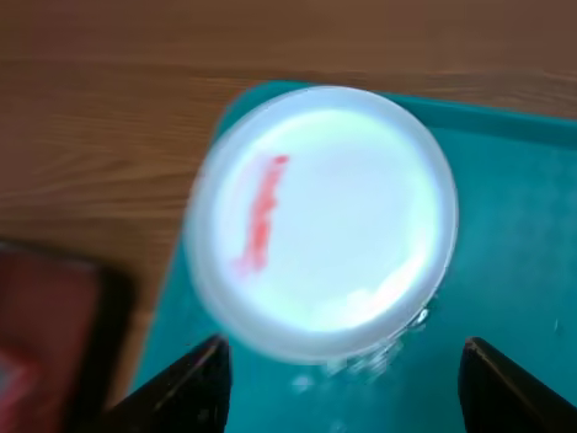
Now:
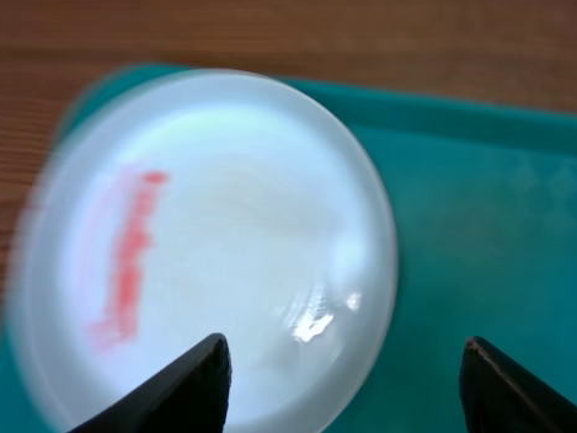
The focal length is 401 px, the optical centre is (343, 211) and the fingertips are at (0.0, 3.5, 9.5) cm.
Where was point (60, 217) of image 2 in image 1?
[216, 184]
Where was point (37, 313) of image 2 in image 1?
[199, 249]
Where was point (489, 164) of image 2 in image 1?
[529, 157]
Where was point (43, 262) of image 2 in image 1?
[203, 215]
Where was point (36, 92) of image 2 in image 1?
[200, 99]
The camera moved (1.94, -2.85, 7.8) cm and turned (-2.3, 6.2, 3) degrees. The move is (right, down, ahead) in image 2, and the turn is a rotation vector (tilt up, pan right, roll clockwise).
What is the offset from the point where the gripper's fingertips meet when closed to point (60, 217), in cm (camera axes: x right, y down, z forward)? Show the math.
Match in image 1: (216, 184)
Lens distortion: small
Without the rotation = (216, 184) rotated by (2.3, -6.2, -3) degrees = (164, 174)
Shift in x = 164 - 60 = 104 px
Pixels from centre = 164 - 343 = -179 px
Depth = (focal length * move right - pixels from centre * move ahead) / shift = (401 * 1.94 - (-179) * 7.8) / 104 = (777.94 - (-1396.2)) / 104 = 2174.14 / 104 = 20.9 cm
Right of the camera: about -14.9 cm
Down from the camera: about 0.3 cm
Offset = (right, down, depth) - fingertips = (-14.9, 0.3, 20.9) - (0.0, 3.5, 9.5) = (-14.9, -3.2, 11.4) cm
Is that point where the fingertips would close? no
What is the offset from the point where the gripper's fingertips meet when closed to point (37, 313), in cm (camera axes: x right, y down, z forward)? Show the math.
Match in image 1: (199, 249)
Lens distortion: small
Without the rotation = (199, 249) rotated by (2.3, -6.2, -3) degrees = (150, 243)
Shift in x = 150 - 37 = 113 px
Pixels from centre = 150 - 343 = -193 px
Depth = (focal length * move right - pixels from centre * move ahead) / shift = (401 * 1.94 - (-193) * 7.8) / 113 = (777.94 - (-1505.4)) / 113 = 2283.34 / 113 = 20.2 cm
Right of the camera: about -15.6 cm
Down from the camera: about 5.2 cm
Offset = (right, down, depth) - fingertips = (-15.6, 5.2, 20.2) - (0.0, 3.5, 9.5) = (-15.6, 1.7, 10.7) cm
Is that point where the fingertips would close? no
